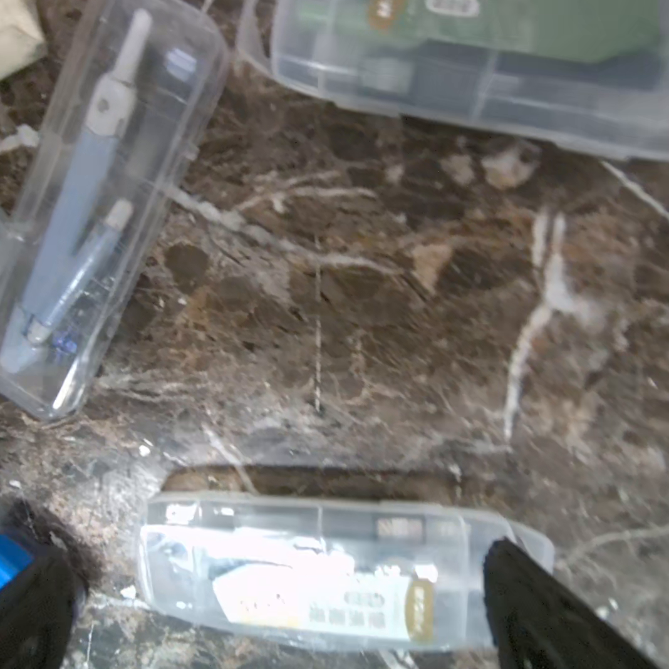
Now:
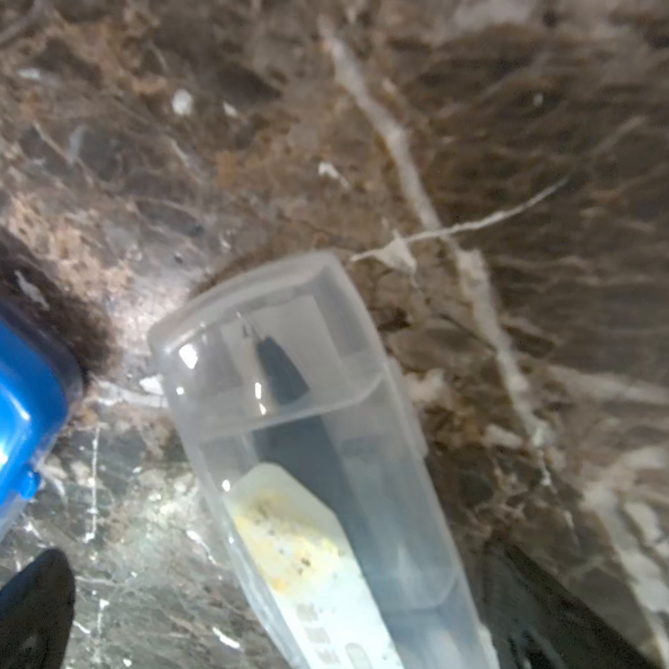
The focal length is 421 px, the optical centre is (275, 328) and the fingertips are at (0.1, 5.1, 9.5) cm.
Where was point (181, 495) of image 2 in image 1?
[146, 666]
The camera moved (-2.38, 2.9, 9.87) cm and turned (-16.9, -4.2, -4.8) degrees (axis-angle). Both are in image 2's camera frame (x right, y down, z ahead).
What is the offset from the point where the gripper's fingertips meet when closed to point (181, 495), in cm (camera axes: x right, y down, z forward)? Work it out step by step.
Match in image 1: (146, 666)
Lens distortion: small, but non-square pixels can throw off triangulation
Estimated depth ≈ 11.4 cm
Right of the camera ≈ -2.5 cm
Down from the camera ≈ 4.2 cm
Offset = (right, down, depth) - fingertips = (-2.5, 4.2, 11.4) - (0.1, 5.1, 9.5) = (-2.6, -0.9, 1.9) cm
Between the fingers? no
